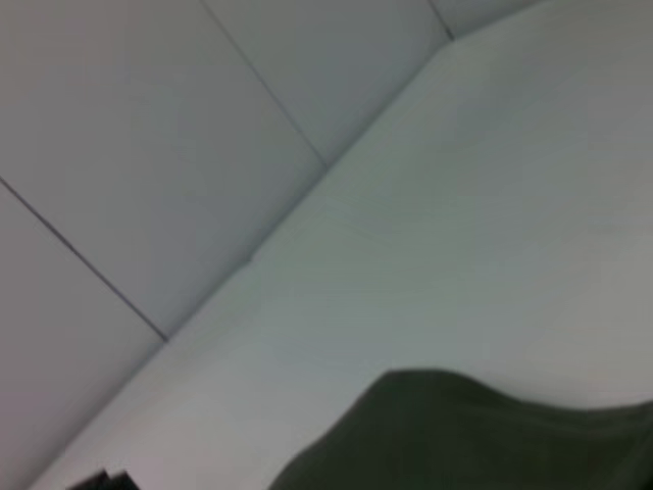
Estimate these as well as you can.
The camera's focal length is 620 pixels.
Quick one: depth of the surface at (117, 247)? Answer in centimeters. 86.1 centimeters.
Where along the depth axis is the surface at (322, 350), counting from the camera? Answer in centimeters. 56.0 centimeters.
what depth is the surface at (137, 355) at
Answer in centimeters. 87.6 centimeters.
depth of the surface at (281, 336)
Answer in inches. 25.3 inches.
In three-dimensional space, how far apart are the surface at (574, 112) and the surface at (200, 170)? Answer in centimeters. 53.7 centimeters.
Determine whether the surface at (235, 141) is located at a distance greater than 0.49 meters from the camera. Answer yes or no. Yes.
